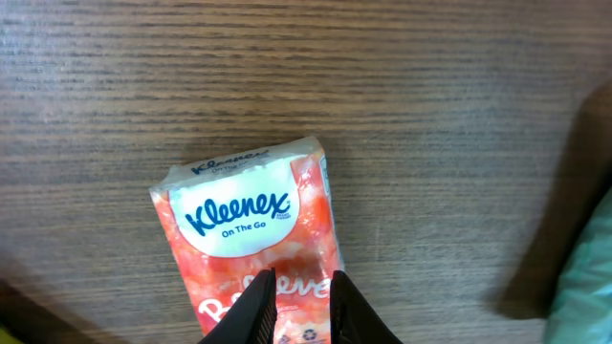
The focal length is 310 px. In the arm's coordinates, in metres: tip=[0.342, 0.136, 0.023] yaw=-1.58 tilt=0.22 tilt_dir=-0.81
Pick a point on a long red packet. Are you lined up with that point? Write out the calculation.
Long red packet: at (243, 202)
Spot straight below the gripper: (299, 272)
Gap right in the picture ≈ -0.017 m
Gap up in the picture ≈ 0.026 m
Picture right, in the arm's axes = (cos(yaw), sin(yaw)) = (cos(-1.58), sin(-1.58)) = (-0.009, -1.000)
Picture up, in the arm's axes = (-sin(yaw), cos(yaw)) = (1.000, -0.009)
Move = gap right * picture right + gap up * picture up = -0.017 * (-0.009, -1.000) + 0.026 * (1.000, -0.009) = (0.026, 0.017) m
Target = tip + move = (0.342, 0.136) + (0.026, 0.017) = (0.368, 0.153) m
Distance to move = sqrt(0.026^2 + 0.017^2) = 0.031 m
Lined up (within 0.02 m)? 0.031 >= 0.02, so no
